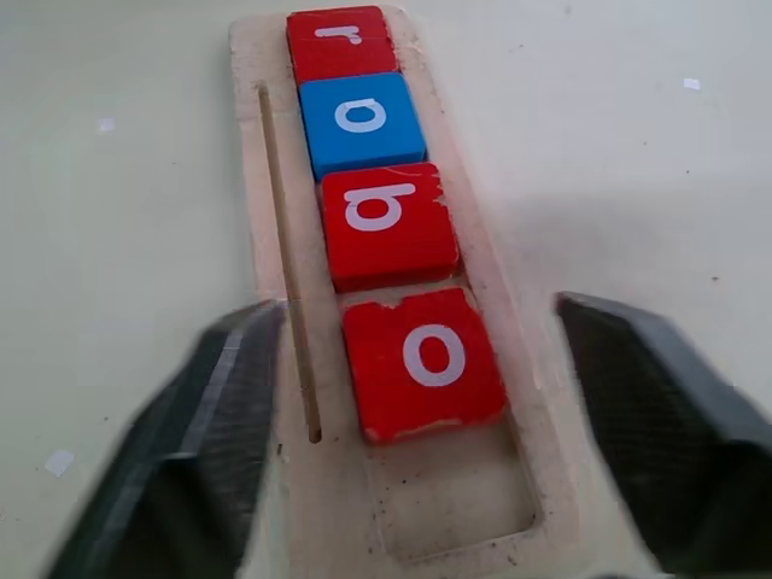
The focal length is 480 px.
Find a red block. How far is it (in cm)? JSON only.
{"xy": [422, 361], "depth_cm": 10.3}
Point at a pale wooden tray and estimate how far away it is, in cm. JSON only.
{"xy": [471, 503], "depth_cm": 9.8}
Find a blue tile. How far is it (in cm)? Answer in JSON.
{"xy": [360, 120], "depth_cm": 13.4}
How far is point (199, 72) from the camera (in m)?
0.155
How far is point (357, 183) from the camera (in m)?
0.124
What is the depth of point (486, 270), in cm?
12.1
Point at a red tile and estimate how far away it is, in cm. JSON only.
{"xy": [335, 42], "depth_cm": 14.8}
